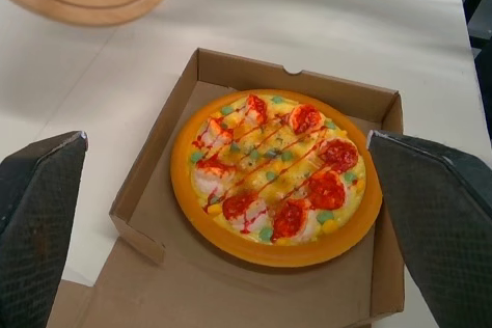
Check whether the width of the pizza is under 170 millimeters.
Yes.
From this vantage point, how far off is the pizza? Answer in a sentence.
The distance from the camera to the pizza is 313 millimeters.
